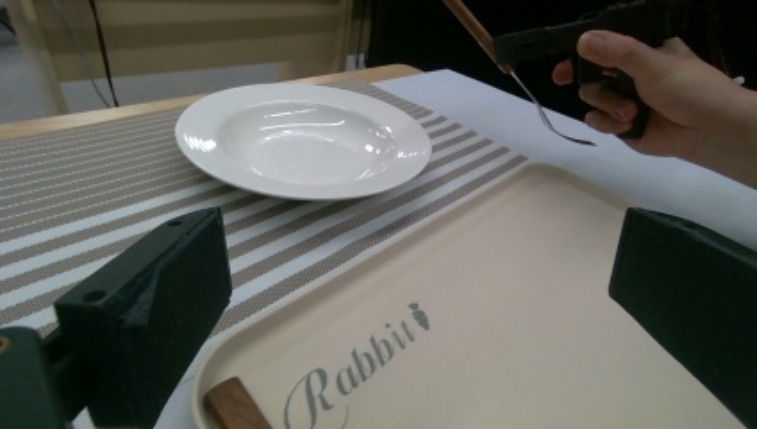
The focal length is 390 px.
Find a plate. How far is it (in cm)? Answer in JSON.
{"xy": [295, 140], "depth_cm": 37.7}
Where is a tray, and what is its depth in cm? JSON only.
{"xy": [466, 335], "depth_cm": 22.6}
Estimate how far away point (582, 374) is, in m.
0.214
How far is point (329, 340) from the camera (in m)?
0.209
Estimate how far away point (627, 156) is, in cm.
48.1
